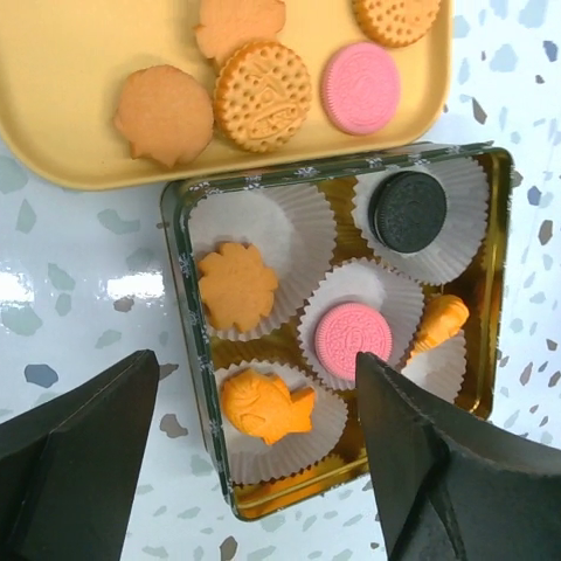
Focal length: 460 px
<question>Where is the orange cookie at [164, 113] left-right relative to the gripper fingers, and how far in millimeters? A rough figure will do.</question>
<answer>left 40 mm</answer>
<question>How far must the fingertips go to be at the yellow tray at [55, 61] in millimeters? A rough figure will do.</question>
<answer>about 146 mm</answer>
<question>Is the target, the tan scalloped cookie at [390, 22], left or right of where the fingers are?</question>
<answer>right</answer>
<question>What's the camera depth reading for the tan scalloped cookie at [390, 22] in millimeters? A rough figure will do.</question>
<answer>about 222 mm</answer>
